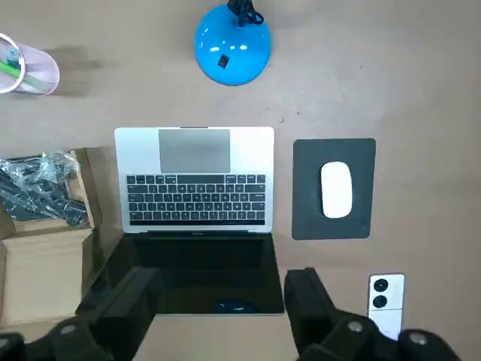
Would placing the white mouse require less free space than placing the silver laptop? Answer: yes
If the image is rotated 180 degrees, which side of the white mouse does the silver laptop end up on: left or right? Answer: right
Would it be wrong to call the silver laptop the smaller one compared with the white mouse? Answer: yes
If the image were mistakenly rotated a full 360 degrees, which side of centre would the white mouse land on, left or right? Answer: right
